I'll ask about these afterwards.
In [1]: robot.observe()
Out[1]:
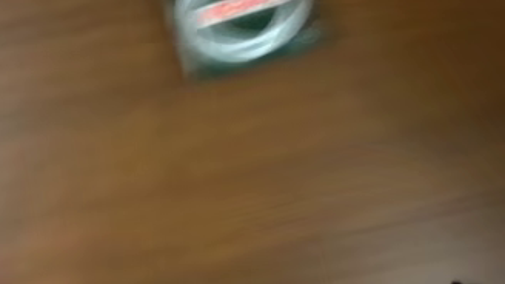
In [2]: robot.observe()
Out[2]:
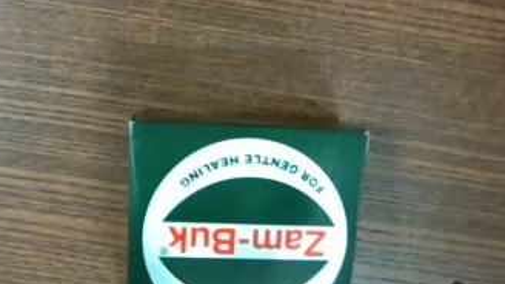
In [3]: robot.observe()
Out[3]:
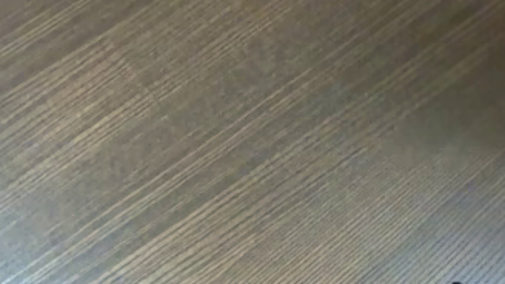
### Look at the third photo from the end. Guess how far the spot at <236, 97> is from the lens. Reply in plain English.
Maybe 28.6 cm.

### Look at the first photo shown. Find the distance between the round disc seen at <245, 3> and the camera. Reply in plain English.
Estimated at 25.4 cm.

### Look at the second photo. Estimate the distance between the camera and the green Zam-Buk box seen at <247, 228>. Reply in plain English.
Roughly 13.7 cm.

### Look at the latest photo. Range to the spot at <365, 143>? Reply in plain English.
It's roughly 29.3 cm from the lens.

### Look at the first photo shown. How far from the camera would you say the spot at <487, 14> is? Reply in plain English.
Its depth is about 29.7 cm.

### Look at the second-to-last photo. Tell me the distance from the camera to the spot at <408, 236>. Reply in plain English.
17.1 cm from the camera.

